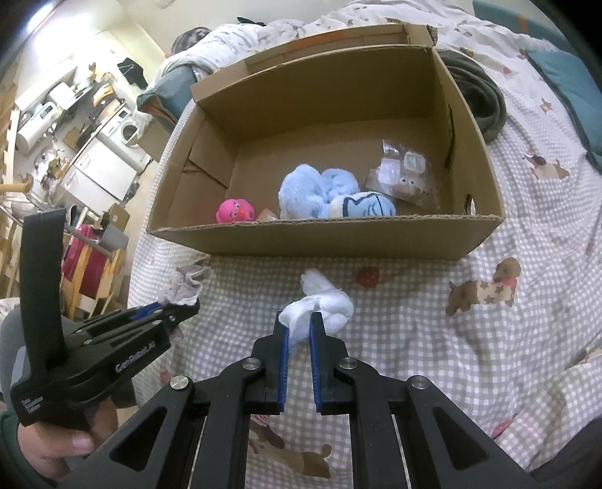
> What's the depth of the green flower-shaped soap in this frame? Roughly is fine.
The camera can't see the green flower-shaped soap from here.
> Find a small packet and give the pixel.
[405, 173]
